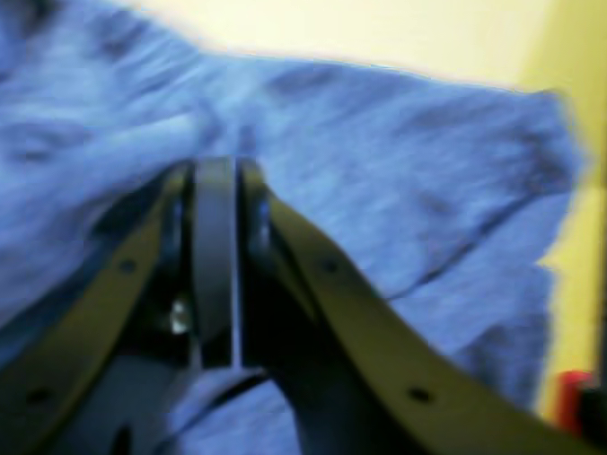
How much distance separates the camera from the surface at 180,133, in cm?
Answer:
That's 12.7 cm.
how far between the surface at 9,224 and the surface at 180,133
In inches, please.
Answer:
Best guess: 1.9 in.
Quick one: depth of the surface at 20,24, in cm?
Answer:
Estimated at 10.4 cm.
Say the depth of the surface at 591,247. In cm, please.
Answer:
Approximately 35.2 cm.
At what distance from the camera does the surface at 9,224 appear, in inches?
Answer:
Depth: 4.0 in.
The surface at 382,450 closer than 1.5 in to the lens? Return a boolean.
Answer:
False
